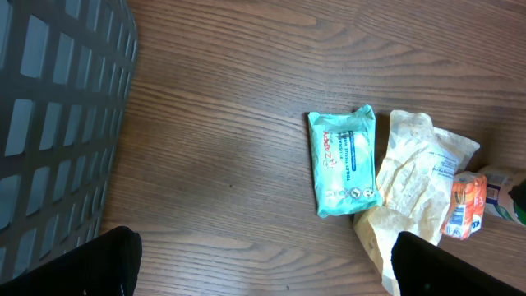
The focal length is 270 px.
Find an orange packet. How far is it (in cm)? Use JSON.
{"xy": [463, 222], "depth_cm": 30.9}
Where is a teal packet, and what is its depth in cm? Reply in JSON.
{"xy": [342, 132], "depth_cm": 30.6}
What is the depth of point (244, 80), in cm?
31.3
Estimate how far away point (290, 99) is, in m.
0.321
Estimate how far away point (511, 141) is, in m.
0.361
